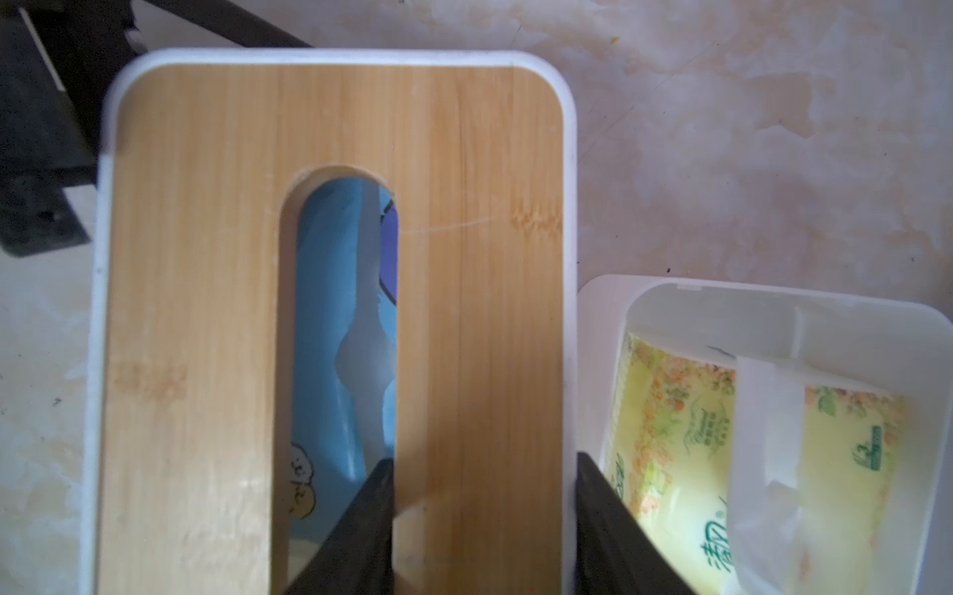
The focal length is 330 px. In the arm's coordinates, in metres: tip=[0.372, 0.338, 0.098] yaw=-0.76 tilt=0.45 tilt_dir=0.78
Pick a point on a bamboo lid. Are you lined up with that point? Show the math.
Bamboo lid: pixel (206, 309)
Spot straight below the gripper: (481, 483)
Offset right in the picture ≈ -0.068 m
Offset up in the picture ≈ 0.046 m
Picture right, in the arm's axes = (cos(yaw), sin(yaw)) = (cos(-0.76), sin(-0.76)) = (0.725, -0.689)
Picture up, in the arm's axes = (-sin(yaw), cos(yaw)) = (0.689, 0.725)
Move = offset right × picture right + offset up × picture up = -0.068 × (0.725, -0.689) + 0.046 × (0.689, 0.725) = (-0.018, 0.080) m
Target = tip + move = (0.372, 0.338) + (-0.018, 0.080) = (0.354, 0.418) m
Length of the move = √((-0.018)² + 0.080²) = 0.082 m
Lined up (within 0.02 m)? 0.082 ≥ 0.02, so no
